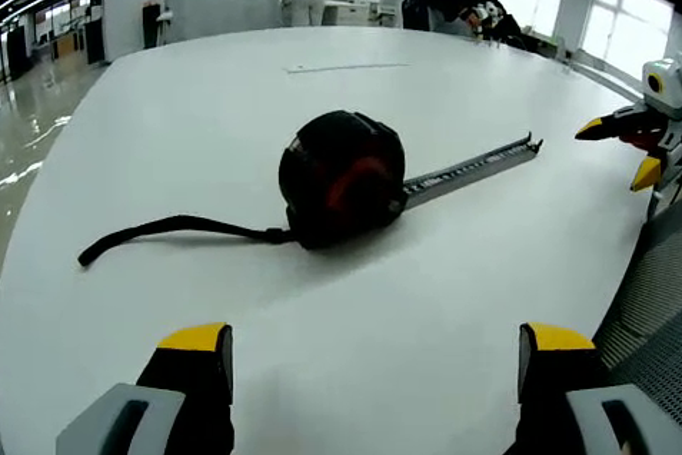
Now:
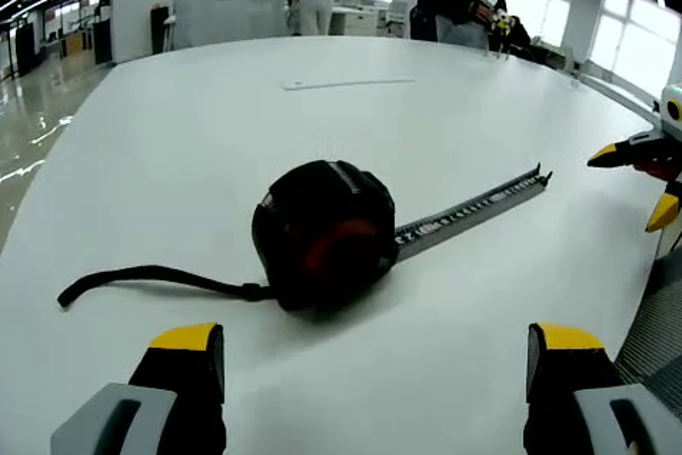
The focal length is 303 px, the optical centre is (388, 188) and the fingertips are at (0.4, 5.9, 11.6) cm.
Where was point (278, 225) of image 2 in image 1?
[306, 163]
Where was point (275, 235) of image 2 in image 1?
[301, 174]
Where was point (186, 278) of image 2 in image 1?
[212, 225]
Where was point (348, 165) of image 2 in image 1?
[364, 116]
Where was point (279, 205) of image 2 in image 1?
[306, 146]
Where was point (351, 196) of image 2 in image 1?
[370, 136]
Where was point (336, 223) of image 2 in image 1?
[357, 159]
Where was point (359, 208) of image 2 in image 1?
[376, 148]
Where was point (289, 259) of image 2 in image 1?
[314, 197]
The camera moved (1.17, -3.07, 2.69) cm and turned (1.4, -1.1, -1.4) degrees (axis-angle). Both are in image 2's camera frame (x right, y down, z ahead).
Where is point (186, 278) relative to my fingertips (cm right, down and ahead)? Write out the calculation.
Same point in image 1: (212, 225)
Lens distortion: too large to triangulate
Estimated depth ~ 15.8 cm
Right of the camera ~ -13.1 cm
Down from the camera ~ 5.8 cm
Offset = (right, down, depth) - fingertips = (-13.1, 5.8, 15.8) - (0.4, 5.9, 11.6) = (-13.5, -0.1, 4.2) cm
Between the fingers? no
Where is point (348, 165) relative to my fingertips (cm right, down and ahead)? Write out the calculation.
Same point in image 1: (364, 116)
Lens distortion: small
Corrected for the turn = (364, 116) rotated by (-1.4, 1.1, 1.4) degrees = (372, 123)
Disparity in y = 123 - 165 = -42 px
Pixels from centre = 123 - 188 = -65 px
Depth = (focal length * move down - pixels from centre * move ahead) / disparity = (303 * (-3.07) - (-65) * 2.69) / (-42) = (-930.21 - (-174.85)) / (-42) = -755.36 / (-42) = 18.0 cm
Right of the camera = (x - centre x) * depth / focal length = (348 - 388) * 18.0 / 303 = -2.4 cm
Down from the camera = (y - centre y) * depth / focal length = (165 - 188) * 18.0 / 303 = -1.4 cm
Offset = (right, down, depth) - fingertips = (-2.4, -1.4, 18.0) - (0.4, 5.9, 11.6) = (-2.8, -7.3, 6.4) cm
Between the fingers? no
